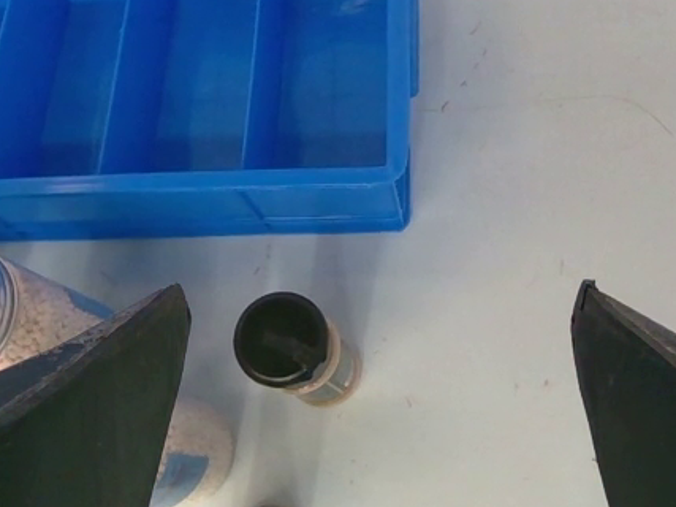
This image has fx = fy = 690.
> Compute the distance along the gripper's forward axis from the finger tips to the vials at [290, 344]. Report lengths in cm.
Roughly 6.3 cm.
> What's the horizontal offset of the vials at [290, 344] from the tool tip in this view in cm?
Left: 3.8 cm.
